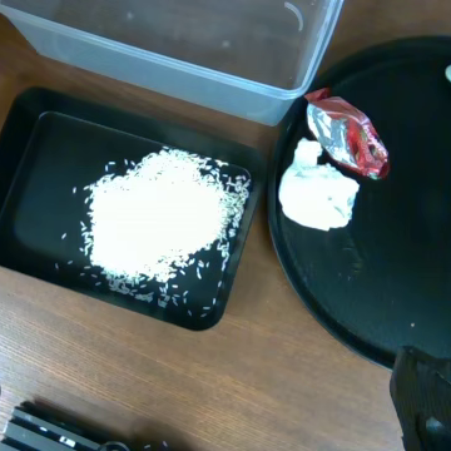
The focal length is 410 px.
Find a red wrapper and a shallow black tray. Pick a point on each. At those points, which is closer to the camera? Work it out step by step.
Red wrapper: pixel (342, 127), depth ~ 40.6 cm
Shallow black tray: pixel (67, 135), depth ~ 44.9 cm
Compare the depths: 40.6 < 44.9
Closer: red wrapper
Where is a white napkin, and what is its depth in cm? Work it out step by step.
Pixel: (317, 193)
Edges: (285, 171), (352, 204)
Apparent size = sqrt((352 - 285)**2 + (204 - 171)**2) = 75 px
Physical size ~ 7.5 cm
Depth = focal length * physical size / apparent size = 410 * 7.5 / 75 = 41.0 cm
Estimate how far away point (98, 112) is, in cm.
44.0
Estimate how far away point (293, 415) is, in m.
0.40
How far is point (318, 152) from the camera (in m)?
0.42
